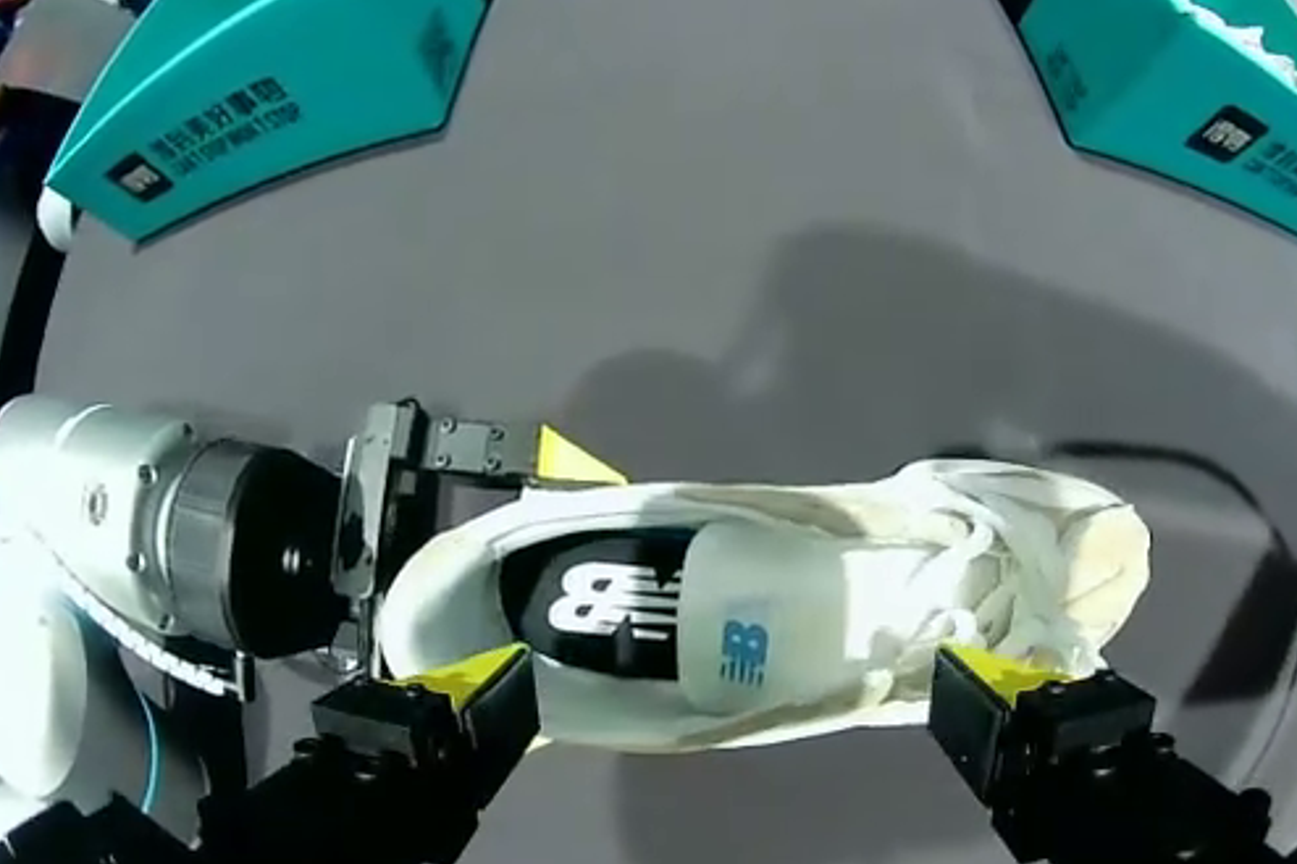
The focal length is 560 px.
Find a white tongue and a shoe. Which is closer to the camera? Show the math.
White tongue: pixel (783, 613), depth ≈ 14.7 cm
Shoe: pixel (649, 631), depth ≈ 19.5 cm
Comparison: 14.7 < 19.5
Closer to the camera: white tongue
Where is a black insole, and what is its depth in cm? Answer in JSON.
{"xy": [592, 600], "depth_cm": 19.4}
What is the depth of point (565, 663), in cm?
19.2
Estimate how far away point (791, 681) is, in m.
0.146
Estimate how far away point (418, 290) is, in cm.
25.0
